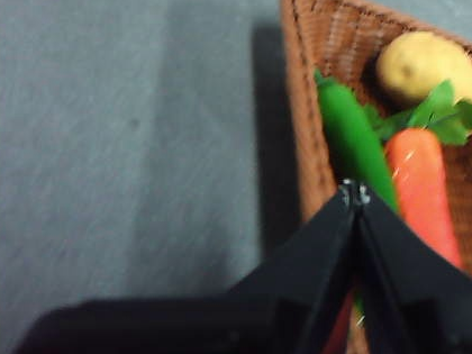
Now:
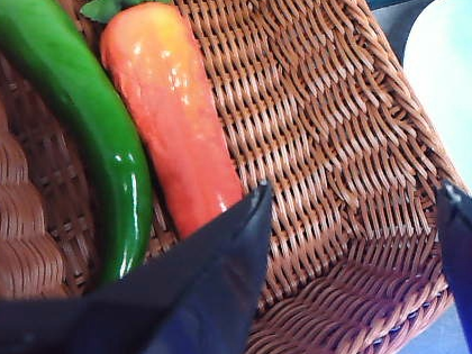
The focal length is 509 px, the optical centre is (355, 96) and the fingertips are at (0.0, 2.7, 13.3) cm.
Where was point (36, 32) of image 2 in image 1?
[355, 124]
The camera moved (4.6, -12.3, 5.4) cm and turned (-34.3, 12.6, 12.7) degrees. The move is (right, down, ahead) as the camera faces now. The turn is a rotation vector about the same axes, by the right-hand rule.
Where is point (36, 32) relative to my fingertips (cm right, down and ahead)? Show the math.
In image 1: (355, 124)
Lens distortion: small
Without the rotation = (355, 124) rotated by (34.3, -12.6, -12.7) degrees = (197, -200)
Disparity in y = -200 - 32 = -232 px
Pixels from centre = -200 - 96 = -296 px
Depth = (focal length * move down - pixels from centre * move ahead) / disparity = (509 * (-12.3) - (-296) * 5.4) / (-232) = (-6260.7 - (-1598.4)) / (-232) = -4662.3 / (-232) = 20.1 cm
Right of the camera = (x - centre x) * depth / focal length = (36 - 355) * 20.1 / 509 = -12.6 cm
Down from the camera = (y - centre y) * depth / focal length = (32 - 96) * 20.1 / 509 = -2.5 cm
From the fingertips = (right, down, depth) - fingertips = (-12.6, -2.5, 20.1) - (0.0, 2.7, 13.3) = (-12.6, -5.2, 6.8) cm
Between the fingers? no
